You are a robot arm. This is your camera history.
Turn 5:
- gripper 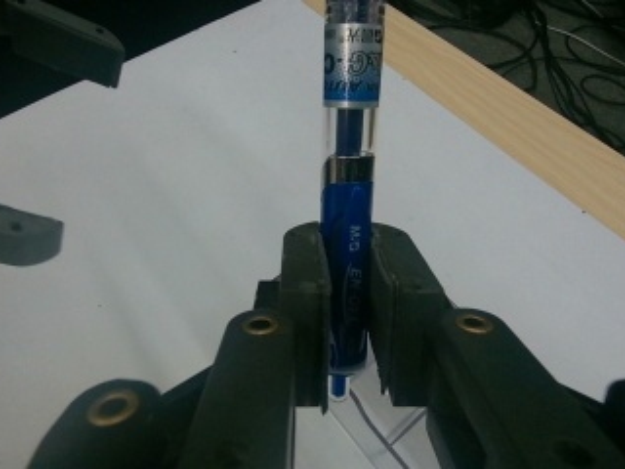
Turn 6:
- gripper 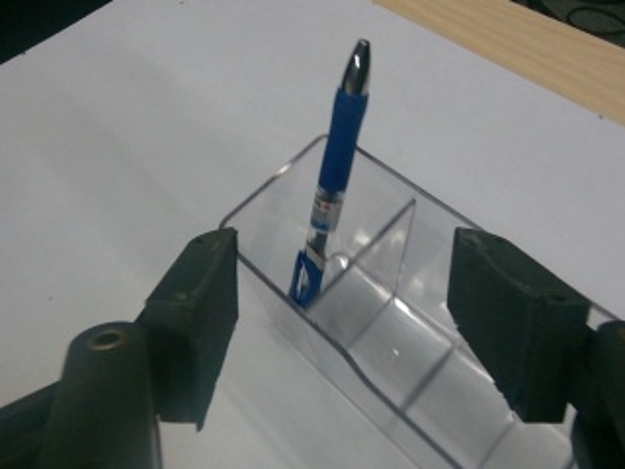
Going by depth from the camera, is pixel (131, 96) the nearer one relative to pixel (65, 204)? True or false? false
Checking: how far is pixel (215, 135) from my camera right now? about 302 millimetres
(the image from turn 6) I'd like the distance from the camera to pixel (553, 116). about 282 millimetres
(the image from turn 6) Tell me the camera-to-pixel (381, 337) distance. about 224 millimetres
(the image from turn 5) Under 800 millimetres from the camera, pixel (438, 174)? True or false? true
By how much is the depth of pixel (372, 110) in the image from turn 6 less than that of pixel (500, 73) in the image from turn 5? 1006 millimetres
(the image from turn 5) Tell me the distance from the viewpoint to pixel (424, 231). about 321 millimetres
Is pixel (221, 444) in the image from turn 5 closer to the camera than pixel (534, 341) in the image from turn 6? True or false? true
